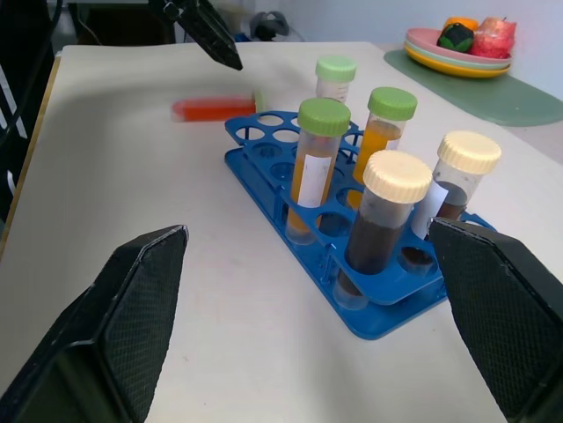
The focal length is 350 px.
### How far is point (534, 366) from me, looking through this camera? (in centimeters) Return JSON.
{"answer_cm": 6.2}

### Report the depth difference of point (375, 396) with respect to point (506, 271). (in centimeters) Return JSON.
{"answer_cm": 13.6}

### What's the camera's distance to point (161, 130)? (in centimeters) Return JSON.
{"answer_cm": 40.5}

